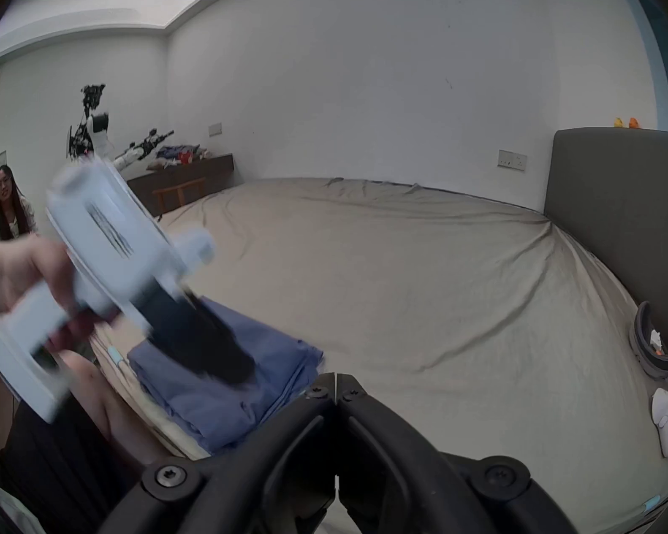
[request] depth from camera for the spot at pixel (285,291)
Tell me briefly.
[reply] Somewhere near 42.8 cm.
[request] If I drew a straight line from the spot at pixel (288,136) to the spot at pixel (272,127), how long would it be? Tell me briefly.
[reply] Around 15.0 cm, point to point.
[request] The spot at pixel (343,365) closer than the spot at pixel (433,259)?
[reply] yep
